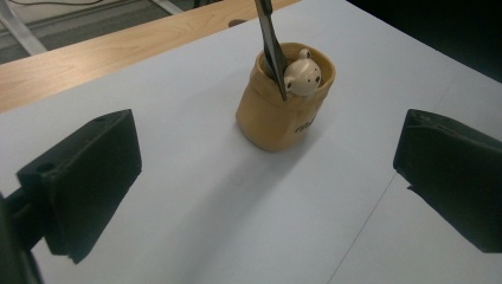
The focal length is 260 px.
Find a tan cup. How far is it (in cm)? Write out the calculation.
Position in the image: (274, 121)
Opposite edges: (250, 79), (316, 113)
Size in the image = sqrt((316 - 250)^2 + (113 - 79)^2) = 74 px
Physical size: about 6.8 cm
Depth = focal length * physical size / size in the image = 260 * 6.8 / 74 = 23.9 cm
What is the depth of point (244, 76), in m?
0.327
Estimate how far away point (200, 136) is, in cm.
25.8
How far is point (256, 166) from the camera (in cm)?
24.8
